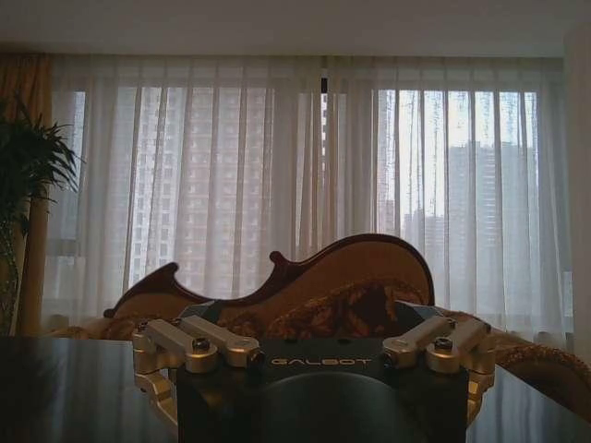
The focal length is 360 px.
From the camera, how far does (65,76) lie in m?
2.684

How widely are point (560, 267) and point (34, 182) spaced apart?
3.291 meters

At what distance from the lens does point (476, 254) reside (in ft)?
7.977

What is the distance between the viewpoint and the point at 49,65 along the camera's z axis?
8.496 ft

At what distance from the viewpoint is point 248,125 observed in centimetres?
257.8

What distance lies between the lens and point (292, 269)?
189.6cm

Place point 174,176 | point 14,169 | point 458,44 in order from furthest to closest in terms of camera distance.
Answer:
point 174,176, point 458,44, point 14,169

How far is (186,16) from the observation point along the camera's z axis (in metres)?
1.991

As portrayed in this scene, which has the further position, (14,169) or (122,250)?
(122,250)

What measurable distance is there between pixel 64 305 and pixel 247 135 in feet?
5.858

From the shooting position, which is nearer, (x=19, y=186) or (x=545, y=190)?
(x=19, y=186)

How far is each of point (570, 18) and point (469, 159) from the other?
0.907 meters

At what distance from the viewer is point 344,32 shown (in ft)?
6.904

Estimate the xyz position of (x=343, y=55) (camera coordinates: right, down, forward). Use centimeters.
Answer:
(34.4, -110.6, 237.2)

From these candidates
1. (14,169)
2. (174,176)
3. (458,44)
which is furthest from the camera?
(174,176)

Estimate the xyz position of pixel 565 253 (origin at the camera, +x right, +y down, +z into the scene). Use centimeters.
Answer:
(183.8, 20.2, 238.9)

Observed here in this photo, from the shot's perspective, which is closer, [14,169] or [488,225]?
[14,169]

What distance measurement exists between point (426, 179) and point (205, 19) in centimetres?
172.7

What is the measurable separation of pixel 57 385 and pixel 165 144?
2.348 m

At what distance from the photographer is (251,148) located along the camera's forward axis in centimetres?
256.4

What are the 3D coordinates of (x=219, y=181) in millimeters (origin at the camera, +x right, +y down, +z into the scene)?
(-505, -296, 2552)

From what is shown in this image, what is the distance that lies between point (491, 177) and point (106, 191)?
2.718m

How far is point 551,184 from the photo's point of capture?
2451 millimetres
